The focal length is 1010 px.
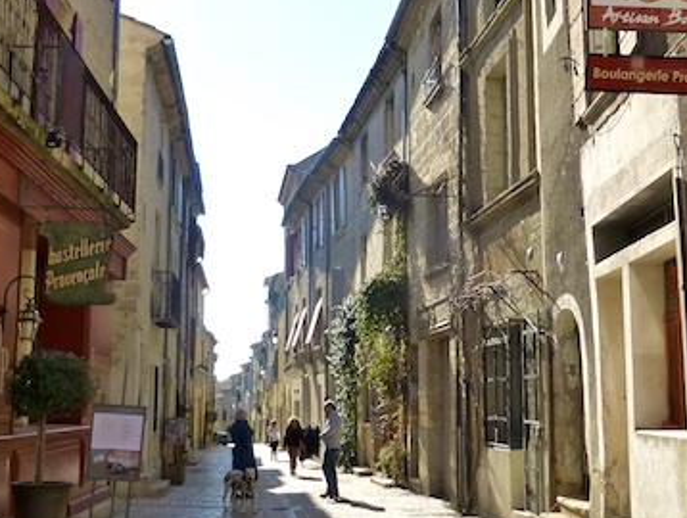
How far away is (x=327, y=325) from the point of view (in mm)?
28054

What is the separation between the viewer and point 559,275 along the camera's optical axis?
1042cm

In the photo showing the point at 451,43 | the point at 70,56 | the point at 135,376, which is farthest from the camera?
the point at 135,376

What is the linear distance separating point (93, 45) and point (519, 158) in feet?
19.8

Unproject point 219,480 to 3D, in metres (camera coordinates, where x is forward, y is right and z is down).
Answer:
(21.46, -2.61, 4.69)

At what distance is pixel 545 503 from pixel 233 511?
553 centimetres

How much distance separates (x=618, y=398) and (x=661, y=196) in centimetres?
196

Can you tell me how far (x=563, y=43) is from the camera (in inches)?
404

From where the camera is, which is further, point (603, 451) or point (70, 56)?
point (70, 56)

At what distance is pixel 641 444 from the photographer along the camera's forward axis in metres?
7.84

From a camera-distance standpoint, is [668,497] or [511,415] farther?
[511,415]

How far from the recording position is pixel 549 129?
10.8 meters

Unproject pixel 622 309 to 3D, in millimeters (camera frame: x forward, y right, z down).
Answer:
(8906, 2502, 456)

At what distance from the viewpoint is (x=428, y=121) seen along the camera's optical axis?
55.7 feet

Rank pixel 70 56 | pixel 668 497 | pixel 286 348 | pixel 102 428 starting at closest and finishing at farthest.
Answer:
pixel 668 497, pixel 102 428, pixel 70 56, pixel 286 348

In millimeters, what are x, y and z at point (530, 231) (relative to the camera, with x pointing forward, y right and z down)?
(11609, 2174, -323)

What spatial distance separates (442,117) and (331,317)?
474 inches

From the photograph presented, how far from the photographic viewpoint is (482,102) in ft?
45.5

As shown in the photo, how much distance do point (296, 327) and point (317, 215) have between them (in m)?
4.89

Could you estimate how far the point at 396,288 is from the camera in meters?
18.7

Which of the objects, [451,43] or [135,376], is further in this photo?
[135,376]

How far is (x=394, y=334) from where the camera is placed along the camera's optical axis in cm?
1857

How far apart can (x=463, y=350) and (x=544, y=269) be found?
11.4 ft
